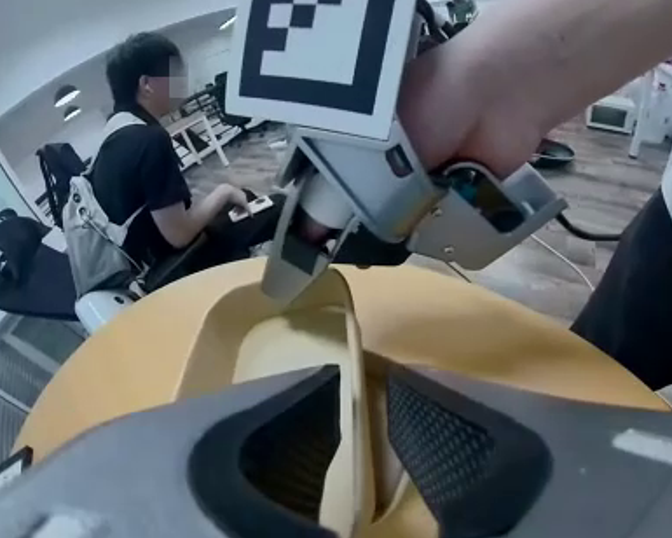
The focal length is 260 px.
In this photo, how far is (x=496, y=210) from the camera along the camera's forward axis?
11.8 centimetres

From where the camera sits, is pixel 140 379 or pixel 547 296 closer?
pixel 140 379

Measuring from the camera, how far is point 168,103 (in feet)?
2.040

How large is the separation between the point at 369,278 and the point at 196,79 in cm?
485.5

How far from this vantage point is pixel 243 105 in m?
0.099

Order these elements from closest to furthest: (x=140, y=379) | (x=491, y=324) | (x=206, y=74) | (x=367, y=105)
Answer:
(x=367, y=105) → (x=491, y=324) → (x=140, y=379) → (x=206, y=74)

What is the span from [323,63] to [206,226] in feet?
2.750

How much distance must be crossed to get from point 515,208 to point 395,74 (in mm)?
90

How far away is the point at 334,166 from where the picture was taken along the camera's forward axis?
0.342 feet

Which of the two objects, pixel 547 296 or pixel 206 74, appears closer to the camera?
pixel 547 296

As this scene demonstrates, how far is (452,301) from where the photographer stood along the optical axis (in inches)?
10.18

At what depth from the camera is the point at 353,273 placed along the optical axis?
330 mm

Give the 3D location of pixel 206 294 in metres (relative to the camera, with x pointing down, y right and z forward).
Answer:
(0.041, -0.199, 0.391)

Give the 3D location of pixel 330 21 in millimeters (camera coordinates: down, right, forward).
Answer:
(-95, -4, 77)

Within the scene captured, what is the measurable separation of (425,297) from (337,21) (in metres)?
0.253

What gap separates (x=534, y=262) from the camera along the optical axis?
107.6 cm

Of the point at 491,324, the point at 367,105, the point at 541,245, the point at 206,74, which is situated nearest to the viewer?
the point at 367,105

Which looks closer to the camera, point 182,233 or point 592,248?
point 182,233

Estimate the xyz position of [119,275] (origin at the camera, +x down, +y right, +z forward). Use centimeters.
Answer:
(3.3, -65.4, 68.9)

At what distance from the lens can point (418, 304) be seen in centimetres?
27.0

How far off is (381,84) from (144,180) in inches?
29.16

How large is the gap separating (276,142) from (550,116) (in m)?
3.774

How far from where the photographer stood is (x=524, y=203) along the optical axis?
0.117 metres
